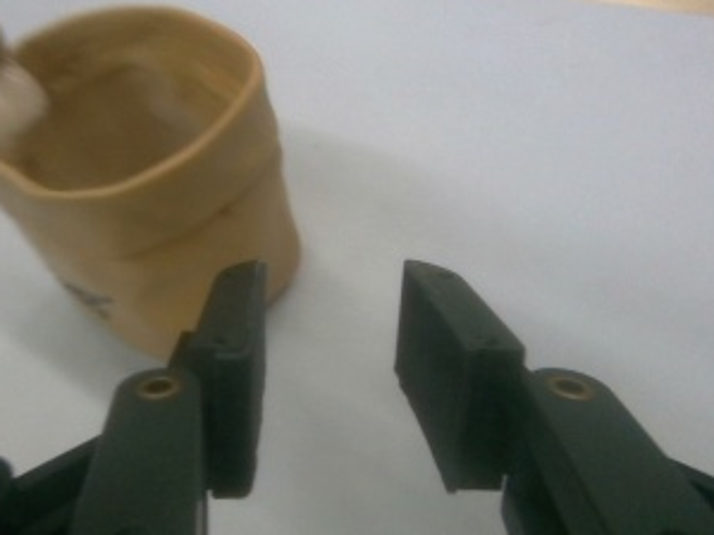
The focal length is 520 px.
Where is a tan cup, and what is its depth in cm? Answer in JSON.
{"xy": [137, 187], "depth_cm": 10.1}
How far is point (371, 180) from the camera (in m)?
0.197
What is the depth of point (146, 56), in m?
0.148
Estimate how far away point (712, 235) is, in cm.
16.1
